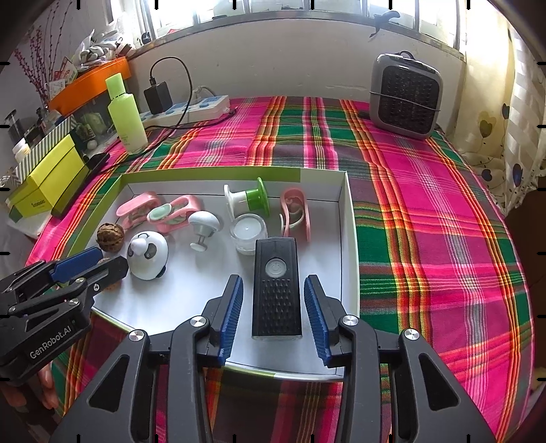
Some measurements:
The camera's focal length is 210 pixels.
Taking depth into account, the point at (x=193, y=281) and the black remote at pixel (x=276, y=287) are 7.0 cm apart.
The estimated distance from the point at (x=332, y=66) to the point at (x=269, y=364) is 56.5 cm.
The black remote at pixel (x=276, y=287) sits 11.8 cm from the camera.
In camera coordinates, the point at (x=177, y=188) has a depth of 20.1 cm.
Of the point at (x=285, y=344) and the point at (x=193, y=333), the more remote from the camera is the point at (x=285, y=344).
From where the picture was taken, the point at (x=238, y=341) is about 12.0 cm away.
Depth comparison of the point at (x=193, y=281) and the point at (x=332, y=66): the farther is the point at (x=332, y=66).
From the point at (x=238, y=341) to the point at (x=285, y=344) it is 3.1 cm.
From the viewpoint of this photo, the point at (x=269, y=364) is 11.0 cm away.
